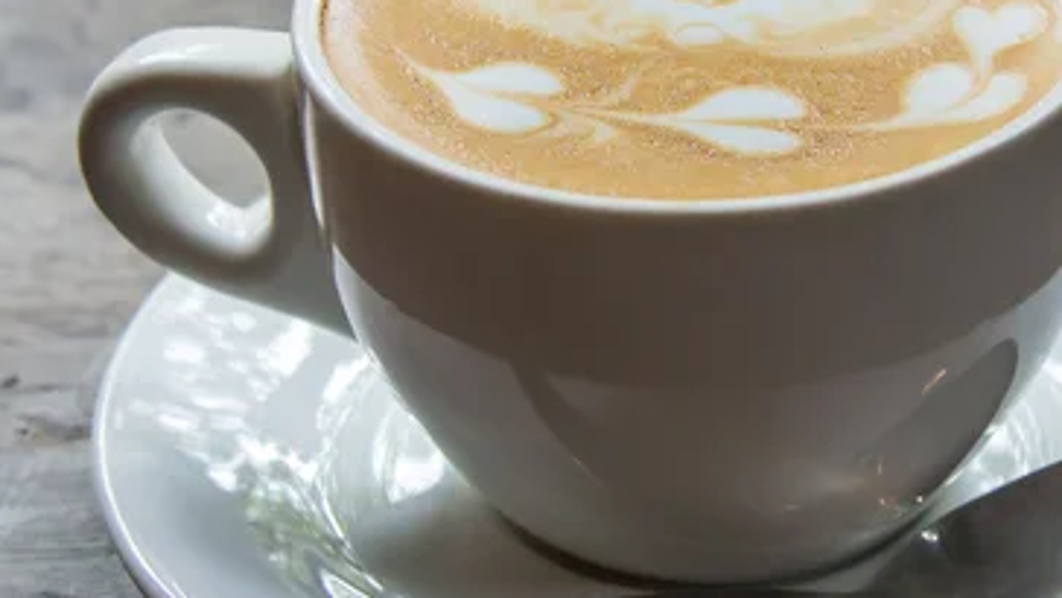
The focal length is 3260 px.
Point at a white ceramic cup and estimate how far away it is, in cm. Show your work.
Location: (640, 299)
Endpoints: (88, 185), (1043, 342)
Size in pixels = √((1043 − 88)² + (342 − 185)²) = 968 px
Actual size ≈ 11.5 cm
Distance = focal length × actual size ÷ size in pixels = 3260 × 11.5 ÷ 968 = 38.7 cm
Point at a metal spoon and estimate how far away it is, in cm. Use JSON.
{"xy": [911, 593], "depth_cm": 39.0}
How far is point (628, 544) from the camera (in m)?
0.398
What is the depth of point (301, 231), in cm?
42.2
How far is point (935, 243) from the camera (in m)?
0.377
